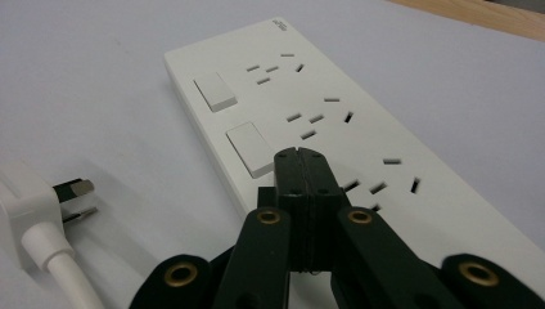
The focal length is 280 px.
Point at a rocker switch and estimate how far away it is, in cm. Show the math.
Position in the image: (253, 151)
Opposite edges: (240, 156), (265, 141)
Span in the image = sqrt((265 - 240)^2 + (156 - 141)^2) = 29 px
True span: about 1.3 cm
Depth = focal length * true span / span in the image = 280 * 1.3 / 29 = 12.6 cm
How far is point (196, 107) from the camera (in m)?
0.142
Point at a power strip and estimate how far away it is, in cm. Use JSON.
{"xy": [321, 122], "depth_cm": 13.3}
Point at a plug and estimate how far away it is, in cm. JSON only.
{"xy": [40, 214], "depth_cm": 10.4}
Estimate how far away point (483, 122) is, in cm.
16.4
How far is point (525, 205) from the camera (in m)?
0.134
